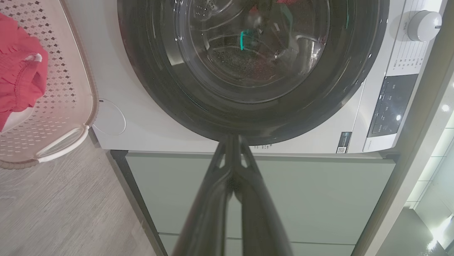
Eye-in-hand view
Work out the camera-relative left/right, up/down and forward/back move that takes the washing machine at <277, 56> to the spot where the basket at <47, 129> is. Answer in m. 0.470 m to the left / 0.165 m down / 0.065 m back
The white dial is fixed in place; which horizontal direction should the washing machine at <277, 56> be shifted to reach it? right
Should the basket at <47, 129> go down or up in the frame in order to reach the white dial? up
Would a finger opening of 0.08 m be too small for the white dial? no
